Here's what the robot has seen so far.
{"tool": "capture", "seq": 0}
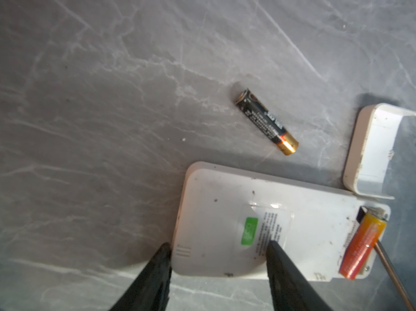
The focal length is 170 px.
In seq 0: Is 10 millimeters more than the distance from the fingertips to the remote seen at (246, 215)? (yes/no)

No

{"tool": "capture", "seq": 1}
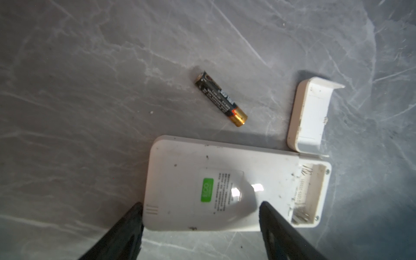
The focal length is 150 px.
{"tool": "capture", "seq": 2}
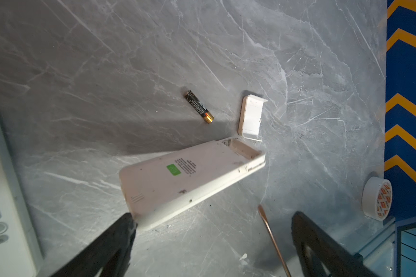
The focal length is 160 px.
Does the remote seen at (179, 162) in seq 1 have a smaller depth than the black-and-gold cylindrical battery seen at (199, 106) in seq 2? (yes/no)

Yes

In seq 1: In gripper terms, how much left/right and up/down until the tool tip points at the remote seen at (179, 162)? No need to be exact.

Left by 12 millimeters; up by 34 millimeters

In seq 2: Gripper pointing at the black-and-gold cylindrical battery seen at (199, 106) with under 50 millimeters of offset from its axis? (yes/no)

Yes

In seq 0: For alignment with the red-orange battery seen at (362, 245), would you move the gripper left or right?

Right

